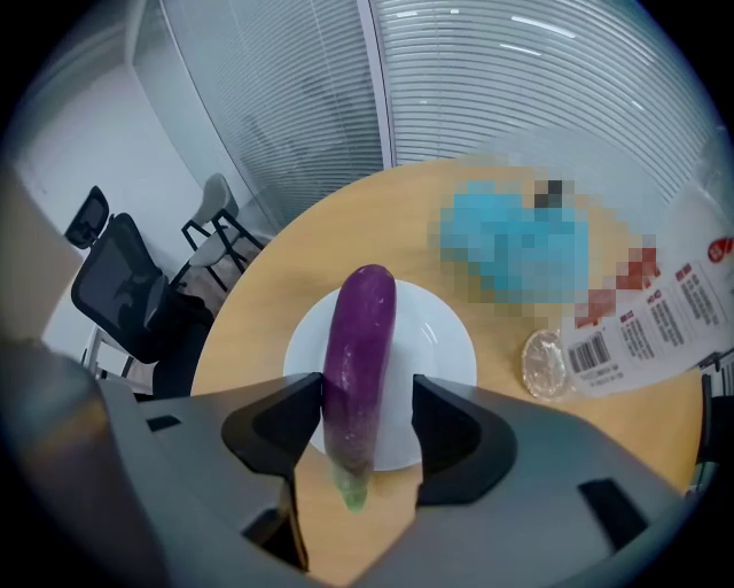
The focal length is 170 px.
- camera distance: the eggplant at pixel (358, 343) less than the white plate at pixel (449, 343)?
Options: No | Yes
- Yes
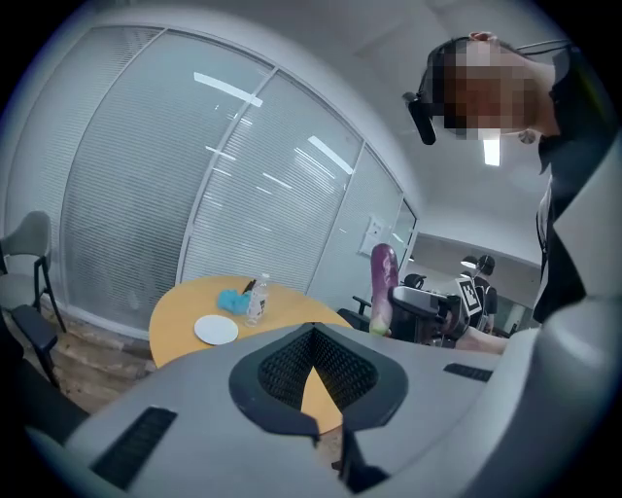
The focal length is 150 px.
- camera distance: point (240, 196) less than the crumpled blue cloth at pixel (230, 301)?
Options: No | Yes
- No
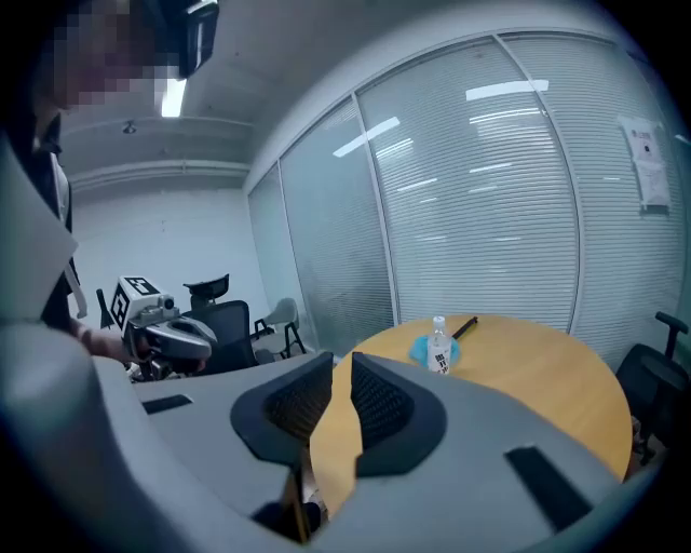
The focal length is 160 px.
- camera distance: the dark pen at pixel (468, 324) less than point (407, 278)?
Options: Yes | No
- Yes
